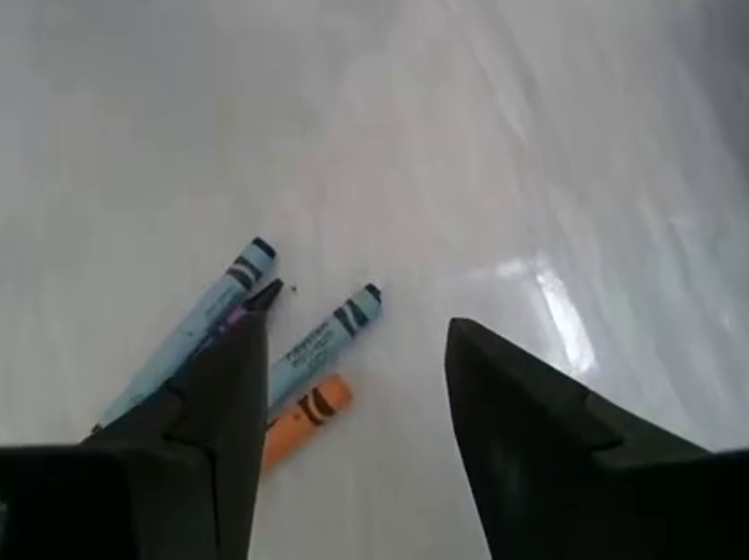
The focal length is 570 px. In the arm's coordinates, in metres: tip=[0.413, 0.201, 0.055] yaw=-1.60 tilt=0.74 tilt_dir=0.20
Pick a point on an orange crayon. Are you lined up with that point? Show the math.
Orange crayon: pixel (325, 400)
Where the gripper would land if lowered vertically: (381, 376)
Error right in the image ≈ -0.015 m
Error up in the image ≈ -0.006 m
Image right, in the arm's axes = (cos(yaw), sin(yaw)) = (cos(-1.60), sin(-1.60)) = (-0.029, -1.000)
Image up, in the arm's axes = (-sin(yaw), cos(yaw)) = (1.000, -0.029)
Move = error right * image right + error up * image up = -0.015 * (-0.029, -1.000) + (-0.006) * (1.000, -0.029) = (-0.006, 0.015) m
Target = tip + move = (0.413, 0.201) + (-0.006, 0.015) = (0.407, 0.216) m
Distance to move = sqrt((-0.006)^2 + 0.015^2) = 0.016 m
Lined up (within 0.02 m)? 0.016 < 0.02, so yes
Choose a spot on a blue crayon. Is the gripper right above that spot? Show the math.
Blue crayon: pixel (254, 261)
Where the gripper would land if lowered vertically: (381, 376)
Error right in the image ≈ -0.034 m
Error up in the image ≈ 0.033 m
Image right, in the arm's axes = (cos(yaw), sin(yaw)) = (cos(-1.60), sin(-1.60)) = (-0.029, -1.000)
Image up, in the arm's axes = (-sin(yaw), cos(yaw)) = (1.000, -0.029)
Move = error right * image right + error up * image up = -0.034 * (-0.029, -1.000) + 0.033 * (1.000, -0.029) = (0.034, 0.033) m
Target = tip + move = (0.413, 0.201) + (0.034, 0.033) = (0.447, 0.234) m
Distance to move = sqrt(0.034^2 + 0.033^2) = 0.047 m
Lined up (within 0.02 m)? 0.047 >= 0.02, so no
